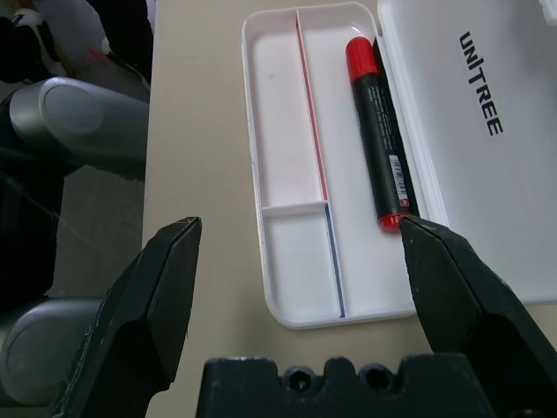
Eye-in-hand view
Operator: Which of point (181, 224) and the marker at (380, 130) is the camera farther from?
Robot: the marker at (380, 130)
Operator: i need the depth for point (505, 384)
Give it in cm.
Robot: 7.5 centimeters
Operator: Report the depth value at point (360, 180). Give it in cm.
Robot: 20.3 centimeters
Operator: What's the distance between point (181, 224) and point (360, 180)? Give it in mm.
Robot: 123 millimeters
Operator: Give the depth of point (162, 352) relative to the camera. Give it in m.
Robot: 0.083 meters
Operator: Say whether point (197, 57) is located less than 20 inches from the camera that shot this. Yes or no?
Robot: yes
